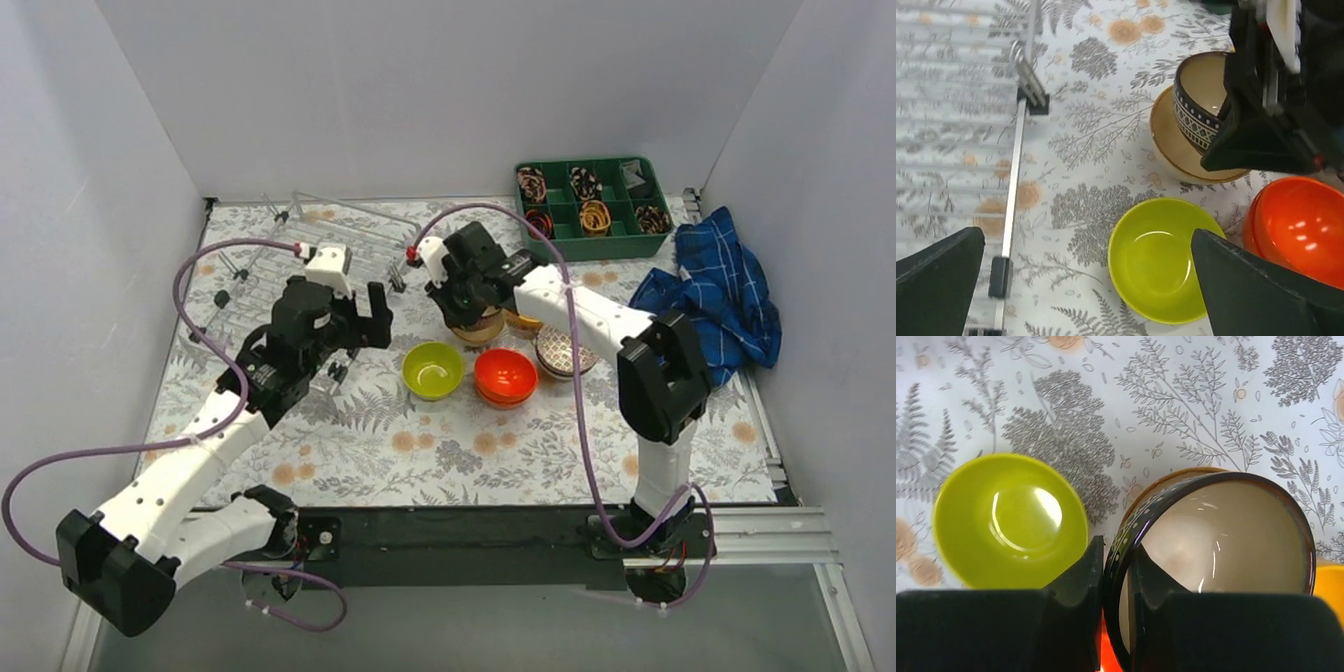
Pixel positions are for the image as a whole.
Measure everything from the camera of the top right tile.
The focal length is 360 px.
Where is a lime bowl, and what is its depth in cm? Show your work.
Position in the image: (1161, 259)
Endpoints: (1148, 319), (1176, 199)
Apparent span = sqrt((1176 - 1148)^2 + (319 - 199)^2) = 123 px
Real span: about 11.2 cm
Depth = focal length * real span / apparent span = 360 * 11.2 / 123 = 32.8 cm
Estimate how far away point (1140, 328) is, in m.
0.346
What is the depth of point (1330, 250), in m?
0.342
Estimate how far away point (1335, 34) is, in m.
0.168
